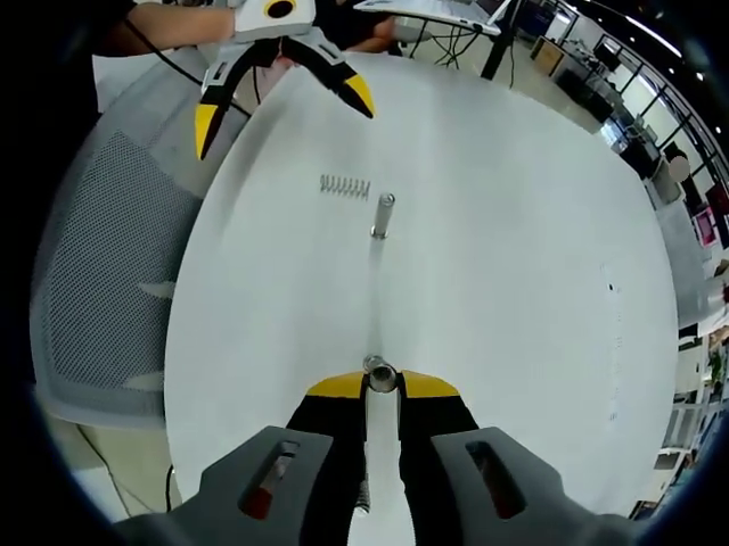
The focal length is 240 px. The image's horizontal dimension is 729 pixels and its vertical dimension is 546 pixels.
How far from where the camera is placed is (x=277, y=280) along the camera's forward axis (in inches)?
8.01

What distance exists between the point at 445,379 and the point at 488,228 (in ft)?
0.54

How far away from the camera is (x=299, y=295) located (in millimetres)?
201

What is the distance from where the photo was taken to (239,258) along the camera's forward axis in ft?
0.68

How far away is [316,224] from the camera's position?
0.22m

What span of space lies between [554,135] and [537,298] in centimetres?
40.2

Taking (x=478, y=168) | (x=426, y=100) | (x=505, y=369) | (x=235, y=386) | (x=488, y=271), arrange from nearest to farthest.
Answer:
(x=235, y=386) < (x=505, y=369) < (x=488, y=271) < (x=478, y=168) < (x=426, y=100)

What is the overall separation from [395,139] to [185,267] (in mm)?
290

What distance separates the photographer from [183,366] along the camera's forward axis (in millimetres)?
165

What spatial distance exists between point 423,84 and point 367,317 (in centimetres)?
41.3

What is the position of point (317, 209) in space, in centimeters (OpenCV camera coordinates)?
(-5.7, -5.9, 23.0)

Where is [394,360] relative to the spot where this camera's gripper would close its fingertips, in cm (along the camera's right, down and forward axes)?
(1.2, 1.4, 6.6)

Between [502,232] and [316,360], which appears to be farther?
[502,232]

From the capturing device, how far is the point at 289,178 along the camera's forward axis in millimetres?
240

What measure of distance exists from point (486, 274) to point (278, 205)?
223mm

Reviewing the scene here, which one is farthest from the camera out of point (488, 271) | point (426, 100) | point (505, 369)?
point (426, 100)

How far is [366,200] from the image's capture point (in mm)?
238

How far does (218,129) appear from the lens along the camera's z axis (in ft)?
0.50

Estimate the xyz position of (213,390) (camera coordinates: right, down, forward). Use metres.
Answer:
(-0.147, 0.111, 0.163)

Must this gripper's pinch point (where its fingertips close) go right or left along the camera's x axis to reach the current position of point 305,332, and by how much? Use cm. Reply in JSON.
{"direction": "left", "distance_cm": 6.2}

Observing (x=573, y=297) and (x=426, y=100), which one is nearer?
(x=573, y=297)

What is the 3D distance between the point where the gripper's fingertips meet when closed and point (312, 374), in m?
0.08

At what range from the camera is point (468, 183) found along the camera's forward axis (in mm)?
262

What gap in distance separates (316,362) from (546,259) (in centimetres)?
27.7

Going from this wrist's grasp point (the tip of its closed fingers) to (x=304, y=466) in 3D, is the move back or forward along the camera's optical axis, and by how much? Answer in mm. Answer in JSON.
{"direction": "back", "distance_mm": 85}

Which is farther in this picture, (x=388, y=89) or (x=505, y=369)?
(x=388, y=89)

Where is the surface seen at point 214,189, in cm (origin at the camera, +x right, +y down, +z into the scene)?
(-19.0, -9.5, 23.0)
